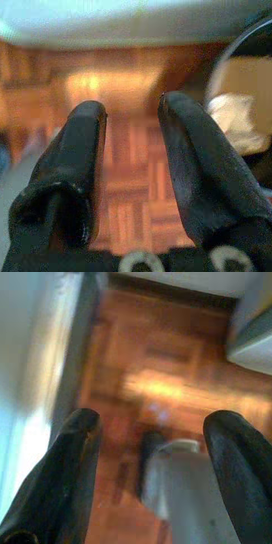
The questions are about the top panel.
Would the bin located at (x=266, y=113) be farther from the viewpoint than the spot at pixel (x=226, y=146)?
yep
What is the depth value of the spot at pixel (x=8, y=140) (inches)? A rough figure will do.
Roughly 25 in from the viewpoint.
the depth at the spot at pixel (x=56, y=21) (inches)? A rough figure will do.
I'd estimate 18 in.
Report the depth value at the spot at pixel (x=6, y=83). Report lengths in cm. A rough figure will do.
It's 61 cm away.
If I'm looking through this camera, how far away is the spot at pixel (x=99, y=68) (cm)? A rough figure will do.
I'd say 63 cm.
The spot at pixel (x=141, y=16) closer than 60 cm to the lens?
yep
